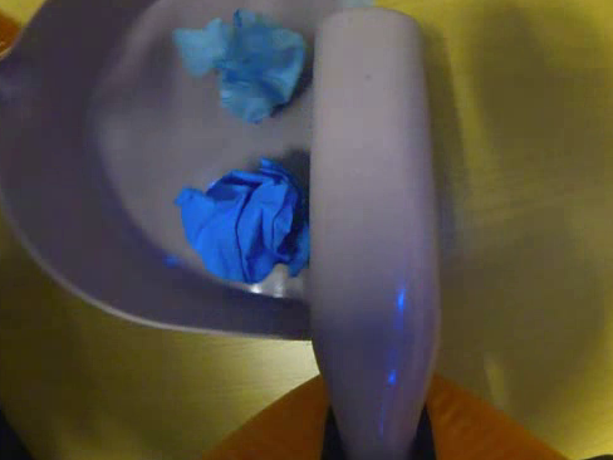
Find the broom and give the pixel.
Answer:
(369, 210)

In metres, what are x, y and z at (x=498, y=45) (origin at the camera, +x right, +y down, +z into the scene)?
(0.087, -0.098, 0.153)

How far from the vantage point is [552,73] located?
147 mm

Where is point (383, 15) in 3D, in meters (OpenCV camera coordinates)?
(0.024, -0.083, 0.117)

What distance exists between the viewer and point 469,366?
156 millimetres

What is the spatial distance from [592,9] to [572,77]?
5.6 centimetres

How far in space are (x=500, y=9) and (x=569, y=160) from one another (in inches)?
3.67

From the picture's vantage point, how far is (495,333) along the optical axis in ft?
0.503

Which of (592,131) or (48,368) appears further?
(48,368)

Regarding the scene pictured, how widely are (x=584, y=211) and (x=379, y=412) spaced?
130 millimetres

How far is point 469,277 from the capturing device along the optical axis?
0.513 feet

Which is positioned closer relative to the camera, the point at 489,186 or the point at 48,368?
the point at 489,186

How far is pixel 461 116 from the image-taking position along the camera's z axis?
158 millimetres

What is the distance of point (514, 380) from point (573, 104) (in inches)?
5.78

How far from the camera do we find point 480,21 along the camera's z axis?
0.509 feet

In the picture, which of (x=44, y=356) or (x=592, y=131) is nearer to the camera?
(x=592, y=131)

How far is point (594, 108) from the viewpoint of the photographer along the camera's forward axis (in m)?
0.142

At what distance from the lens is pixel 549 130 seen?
14.8cm
